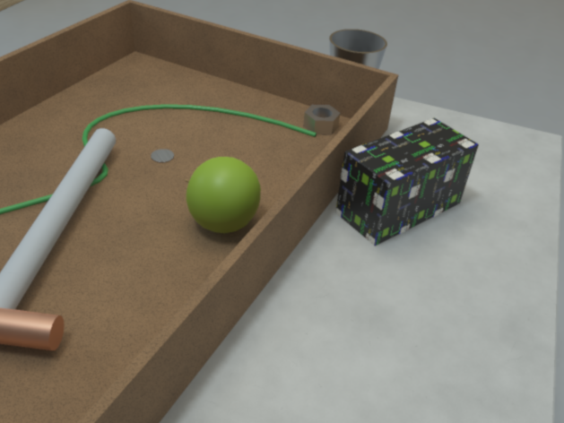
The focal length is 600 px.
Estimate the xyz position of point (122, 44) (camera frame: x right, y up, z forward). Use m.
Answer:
(-0.226, 0.237, 0.849)

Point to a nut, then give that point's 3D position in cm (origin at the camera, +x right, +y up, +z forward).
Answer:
(321,119), at (4.7, 11.1, 72.1)

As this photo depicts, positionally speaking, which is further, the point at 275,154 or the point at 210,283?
the point at 275,154

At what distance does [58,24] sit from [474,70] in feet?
5.471

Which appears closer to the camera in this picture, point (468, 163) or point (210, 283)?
point (210, 283)

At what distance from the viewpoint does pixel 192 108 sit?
0.756 metres

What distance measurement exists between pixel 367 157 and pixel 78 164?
288mm

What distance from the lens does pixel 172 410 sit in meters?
0.432

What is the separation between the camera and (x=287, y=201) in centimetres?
51.0

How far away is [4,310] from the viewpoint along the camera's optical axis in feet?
1.484

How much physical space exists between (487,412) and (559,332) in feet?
3.261

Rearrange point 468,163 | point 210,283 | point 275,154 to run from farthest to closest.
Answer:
point 275,154, point 468,163, point 210,283

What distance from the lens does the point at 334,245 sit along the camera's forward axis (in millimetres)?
582

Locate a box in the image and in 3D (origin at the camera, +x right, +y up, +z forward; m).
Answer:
(403, 179), at (0.112, 0.029, 0.547)

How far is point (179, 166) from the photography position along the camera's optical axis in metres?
0.663

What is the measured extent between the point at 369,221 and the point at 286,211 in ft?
0.337

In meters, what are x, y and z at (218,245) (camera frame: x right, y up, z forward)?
(-0.060, -0.032, 0.568)

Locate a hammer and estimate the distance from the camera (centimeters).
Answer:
(18, 272), 48.5 centimeters

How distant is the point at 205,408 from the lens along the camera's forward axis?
1.430 feet

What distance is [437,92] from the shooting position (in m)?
2.170
